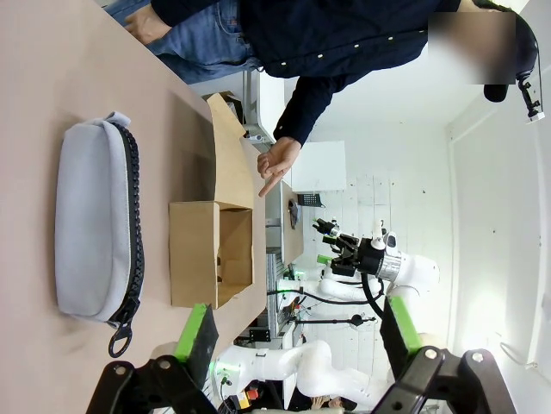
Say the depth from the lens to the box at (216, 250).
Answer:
Depth: 19.9 in.
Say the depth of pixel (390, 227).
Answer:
Depth: 129.5 in.
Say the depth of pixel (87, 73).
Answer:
Depth: 12.1 in.
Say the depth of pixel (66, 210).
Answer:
Depth: 10.4 in.
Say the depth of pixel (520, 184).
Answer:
Depth: 72.0 in.
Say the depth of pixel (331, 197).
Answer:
Depth: 133.7 in.
